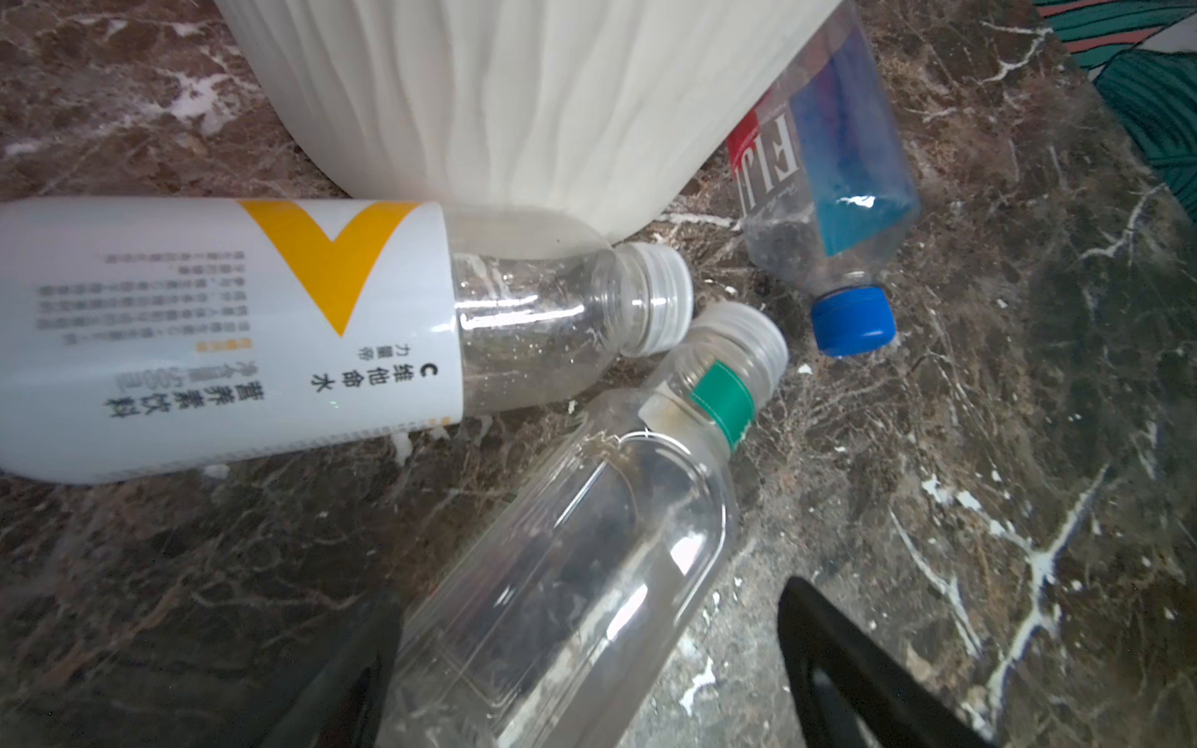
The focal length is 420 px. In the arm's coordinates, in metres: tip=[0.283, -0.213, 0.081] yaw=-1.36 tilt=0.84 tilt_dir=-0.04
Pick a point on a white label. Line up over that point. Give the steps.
White label: pixel (214, 331)
Where the gripper would land: (531, 571)
Error right in the picture ≈ -0.085 m
Error up in the picture ≈ 0.055 m
Picture right, in the arm's axes = (cos(yaw), sin(yaw)) = (cos(-1.36), sin(-1.36)) = (0.209, -0.978)
Picture up, in the arm's axes = (-sin(yaw), cos(yaw)) = (0.978, 0.209)
Move = error right · picture right + error up · picture up = -0.085 · (0.209, -0.978) + 0.055 · (0.978, 0.209) = (0.036, 0.095) m
Target = tip + move = (0.283, -0.213) + (0.036, 0.095) = (0.319, -0.118) m
Length of the move = √(0.036² + 0.095²) = 0.102 m
Lined up to begin with (within 0.02 m)? 0.102 ≥ 0.02, so no
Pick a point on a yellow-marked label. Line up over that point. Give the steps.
Yellow-marked label: pixel (330, 263)
Where the gripper would land: (531, 571)
Error right in the picture ≈ -0.063 m
Error up in the picture ≈ 0.072 m
Picture right, in the arm's axes = (cos(yaw), sin(yaw)) = (cos(-1.36), sin(-1.36)) = (0.209, -0.978)
Picture up, in the arm's axes = (-sin(yaw), cos(yaw)) = (0.978, 0.209)
Move = error right · picture right + error up · picture up = -0.063 · (0.209, -0.978) + 0.072 · (0.978, 0.209) = (0.057, 0.077) m
Target = tip + move = (0.283, -0.213) + (0.057, 0.077) = (0.340, -0.136) m
Length of the move = √(0.057² + 0.077²) = 0.096 m
Lined up to begin with (within 0.02 m)? 0.096 ≥ 0.02, so no
